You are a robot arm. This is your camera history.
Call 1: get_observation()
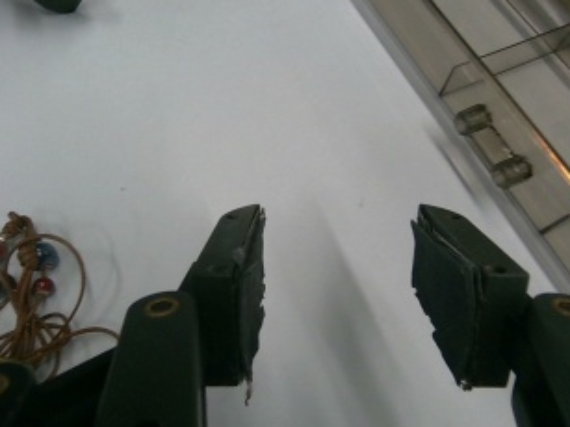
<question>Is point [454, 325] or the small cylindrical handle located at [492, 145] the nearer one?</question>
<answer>point [454, 325]</answer>
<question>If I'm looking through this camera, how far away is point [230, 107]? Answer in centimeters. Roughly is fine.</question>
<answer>18 cm</answer>
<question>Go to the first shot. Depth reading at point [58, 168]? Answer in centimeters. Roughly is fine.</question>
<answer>16 cm</answer>
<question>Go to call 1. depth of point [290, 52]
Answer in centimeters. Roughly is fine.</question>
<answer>19 cm</answer>
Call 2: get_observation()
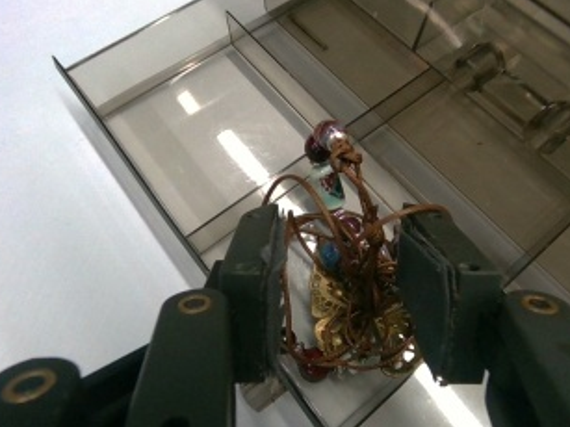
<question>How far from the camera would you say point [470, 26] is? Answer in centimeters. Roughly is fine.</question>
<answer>11 cm</answer>
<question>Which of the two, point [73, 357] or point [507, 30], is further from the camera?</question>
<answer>point [73, 357]</answer>
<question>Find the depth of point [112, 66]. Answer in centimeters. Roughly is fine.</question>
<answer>18 cm</answer>
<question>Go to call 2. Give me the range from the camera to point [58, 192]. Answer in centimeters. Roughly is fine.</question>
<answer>16 cm</answer>
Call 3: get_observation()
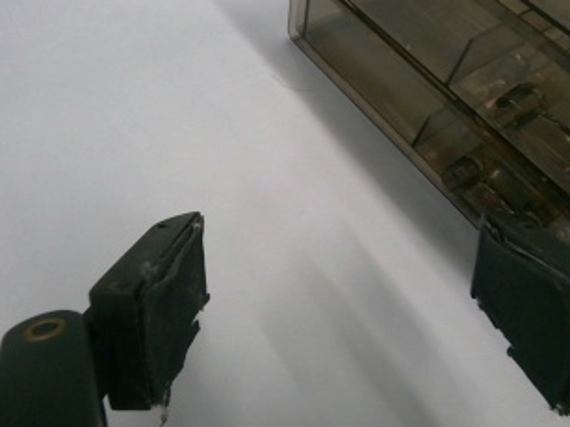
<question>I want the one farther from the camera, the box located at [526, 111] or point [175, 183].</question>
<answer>point [175, 183]</answer>
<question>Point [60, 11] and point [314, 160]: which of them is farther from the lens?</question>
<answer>point [60, 11]</answer>
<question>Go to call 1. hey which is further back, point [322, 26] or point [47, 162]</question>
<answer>point [322, 26]</answer>
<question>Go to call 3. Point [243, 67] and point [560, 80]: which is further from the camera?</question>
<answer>point [243, 67]</answer>
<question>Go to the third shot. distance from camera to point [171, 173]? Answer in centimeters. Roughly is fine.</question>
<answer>15 cm</answer>
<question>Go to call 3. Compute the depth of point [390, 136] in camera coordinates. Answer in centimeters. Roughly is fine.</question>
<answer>16 cm</answer>
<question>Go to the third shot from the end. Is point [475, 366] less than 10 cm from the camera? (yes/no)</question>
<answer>yes</answer>
